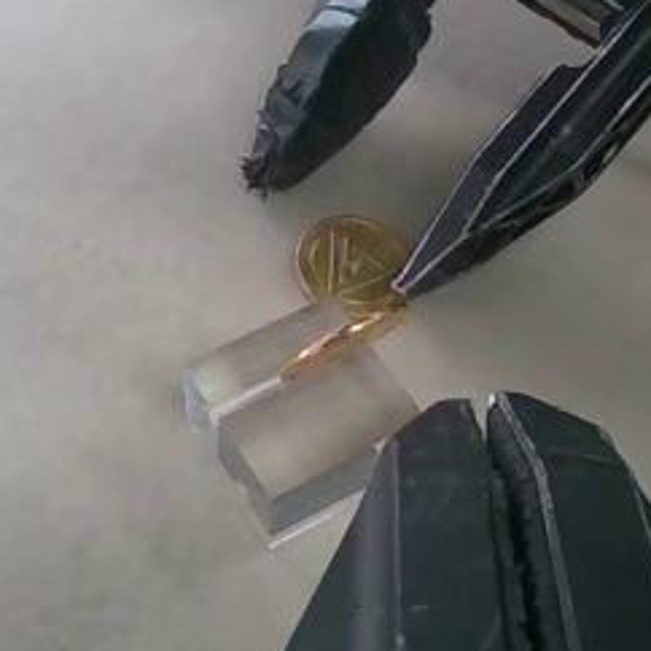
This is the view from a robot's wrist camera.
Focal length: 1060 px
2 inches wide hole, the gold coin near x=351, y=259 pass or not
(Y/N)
Y.

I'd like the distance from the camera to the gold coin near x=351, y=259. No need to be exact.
The camera sees the gold coin near x=351, y=259 at a depth of 0.20 meters.

